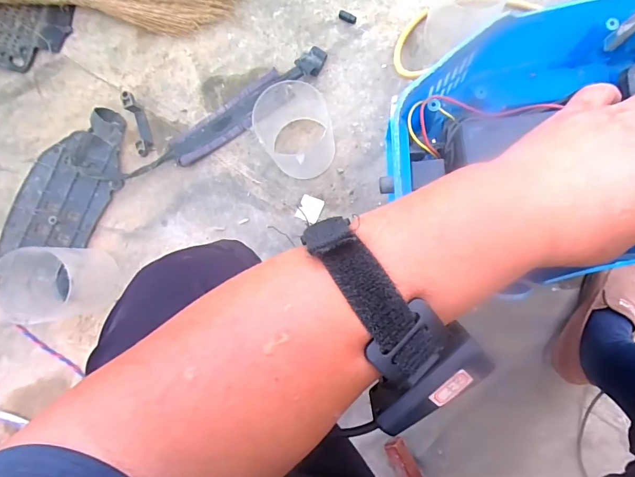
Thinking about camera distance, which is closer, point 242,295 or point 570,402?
point 242,295

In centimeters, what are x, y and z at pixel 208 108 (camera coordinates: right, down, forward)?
(-20.4, -24.6, 73.6)

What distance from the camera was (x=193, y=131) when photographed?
28.38 inches

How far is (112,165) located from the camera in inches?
29.09

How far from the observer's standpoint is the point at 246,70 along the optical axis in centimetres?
72.7

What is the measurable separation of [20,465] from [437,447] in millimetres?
658

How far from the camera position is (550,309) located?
0.609m

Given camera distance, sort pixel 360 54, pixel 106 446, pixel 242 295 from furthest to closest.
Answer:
pixel 360 54 > pixel 242 295 > pixel 106 446

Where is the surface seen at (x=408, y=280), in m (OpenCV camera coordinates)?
(0.040, 0.019, 0.164)

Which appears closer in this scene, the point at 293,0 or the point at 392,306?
the point at 392,306

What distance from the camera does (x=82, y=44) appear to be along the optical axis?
0.754 meters

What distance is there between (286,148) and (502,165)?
1.846ft

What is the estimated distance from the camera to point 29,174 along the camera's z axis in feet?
2.407

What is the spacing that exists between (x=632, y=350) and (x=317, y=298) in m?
0.543

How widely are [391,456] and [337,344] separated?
23.03 inches

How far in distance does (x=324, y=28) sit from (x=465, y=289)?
69.3 centimetres

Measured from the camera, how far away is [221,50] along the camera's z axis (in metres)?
0.736

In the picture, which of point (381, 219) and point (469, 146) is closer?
point (381, 219)

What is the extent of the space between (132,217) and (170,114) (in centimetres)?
20.6

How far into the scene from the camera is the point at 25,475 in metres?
0.130

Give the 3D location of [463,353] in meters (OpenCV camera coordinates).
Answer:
(0.078, 0.061, 0.196)

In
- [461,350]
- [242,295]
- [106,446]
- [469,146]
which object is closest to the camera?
[106,446]

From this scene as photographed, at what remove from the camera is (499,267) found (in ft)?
0.555
